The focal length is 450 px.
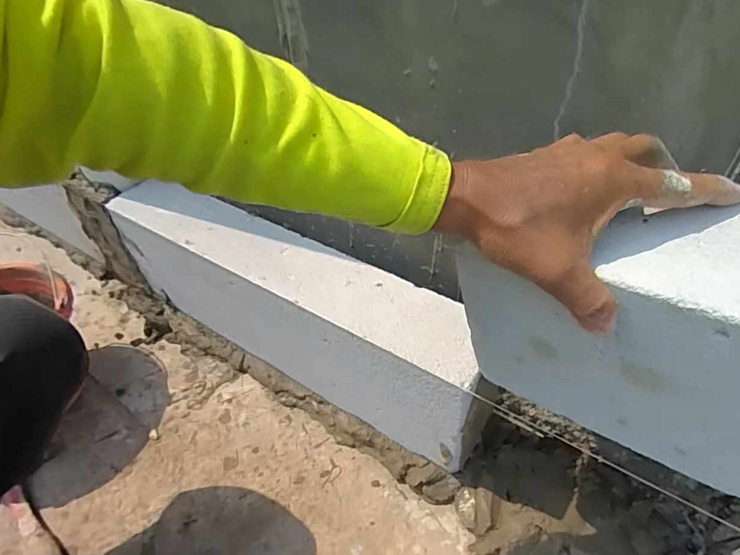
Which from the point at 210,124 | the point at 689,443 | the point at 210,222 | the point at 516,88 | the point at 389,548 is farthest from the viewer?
the point at 210,222

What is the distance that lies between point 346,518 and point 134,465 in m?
0.304

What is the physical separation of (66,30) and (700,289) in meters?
0.321

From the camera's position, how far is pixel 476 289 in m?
0.322

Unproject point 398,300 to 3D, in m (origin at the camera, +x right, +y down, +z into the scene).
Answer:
(0.034, 0.027, 0.518)

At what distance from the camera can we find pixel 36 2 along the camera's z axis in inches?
7.80

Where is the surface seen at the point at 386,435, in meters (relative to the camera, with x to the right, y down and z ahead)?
(0.023, 0.213, 0.610)

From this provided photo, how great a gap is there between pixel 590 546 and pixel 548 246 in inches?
18.36

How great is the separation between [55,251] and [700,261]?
3.737 ft

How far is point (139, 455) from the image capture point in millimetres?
652

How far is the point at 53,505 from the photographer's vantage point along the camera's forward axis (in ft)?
2.003

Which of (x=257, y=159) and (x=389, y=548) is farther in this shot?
(x=389, y=548)

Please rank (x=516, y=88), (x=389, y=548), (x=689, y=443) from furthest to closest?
(x=389, y=548), (x=516, y=88), (x=689, y=443)

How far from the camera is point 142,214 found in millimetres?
691

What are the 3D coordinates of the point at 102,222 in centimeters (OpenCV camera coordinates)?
(-43.3, -8.9, 77.3)

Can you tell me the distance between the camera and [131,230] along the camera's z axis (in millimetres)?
710

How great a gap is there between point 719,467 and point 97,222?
0.872m

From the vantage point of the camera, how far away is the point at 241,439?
25.89 inches

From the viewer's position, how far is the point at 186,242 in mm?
631

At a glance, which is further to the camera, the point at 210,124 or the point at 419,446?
the point at 419,446

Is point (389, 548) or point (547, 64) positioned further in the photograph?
point (389, 548)

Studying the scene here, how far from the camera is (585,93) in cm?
32.2

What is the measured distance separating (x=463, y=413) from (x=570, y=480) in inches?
8.08
